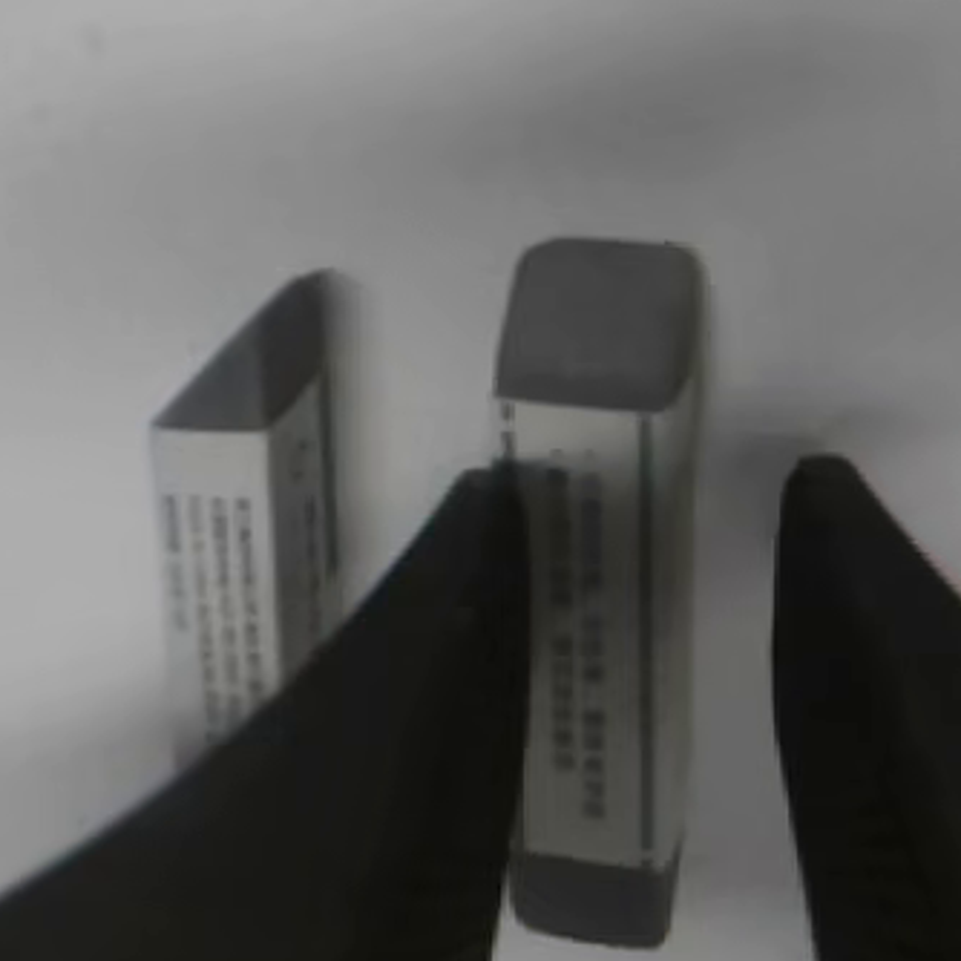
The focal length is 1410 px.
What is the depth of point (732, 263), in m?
0.12
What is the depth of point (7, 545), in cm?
13.4
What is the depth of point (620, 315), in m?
0.12
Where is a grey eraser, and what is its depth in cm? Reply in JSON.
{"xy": [599, 594], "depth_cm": 12.1}
